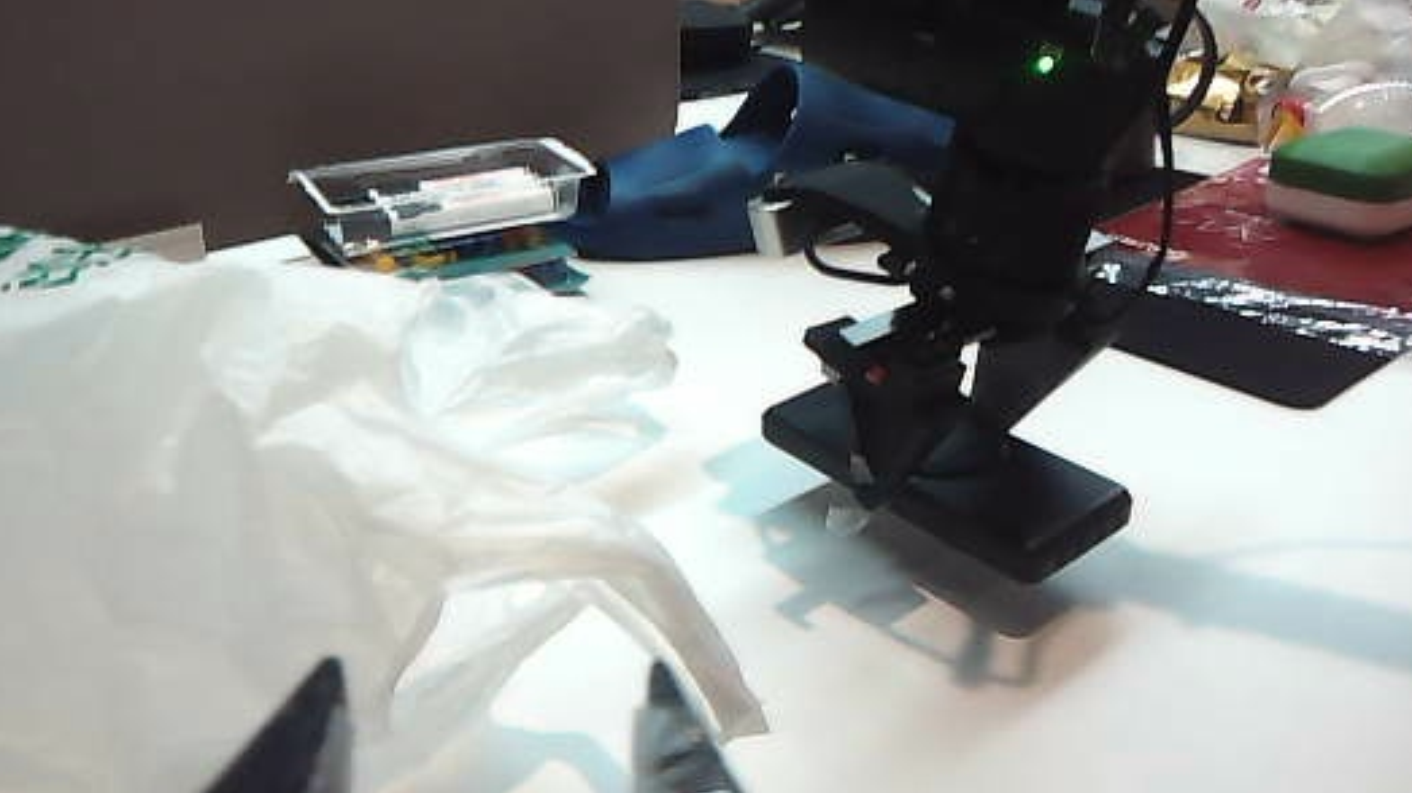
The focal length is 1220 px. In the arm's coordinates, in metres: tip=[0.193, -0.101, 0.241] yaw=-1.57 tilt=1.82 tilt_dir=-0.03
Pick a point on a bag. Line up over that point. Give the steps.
Bag: pixel (74, 481)
Going straight down, the gripper lands: below the picture
Error right in the picture: about -0.141 m
Error up in the picture: about 0.212 m
Picture right, in the arm's axes = (cos(yaw), sin(yaw)) = (cos(-1.57), sin(-1.57)) = (0.001, -1.000)
Picture up, in the arm's axes = (-sin(yaw), cos(yaw)) = (1.000, 0.001)
Move = error right * picture right + error up * picture up = -0.141 * (0.001, -1.000) + 0.212 * (1.000, 0.001) = (0.212, 0.141) m
Target = tip + move = (0.193, -0.101) + (0.212, 0.141) = (0.405, 0.040) m
Distance to move = sqrt(0.212^2 + 0.141^2) = 0.255 m
Lined up to begin with (within 0.02 m)? 0.255 >= 0.02, so no
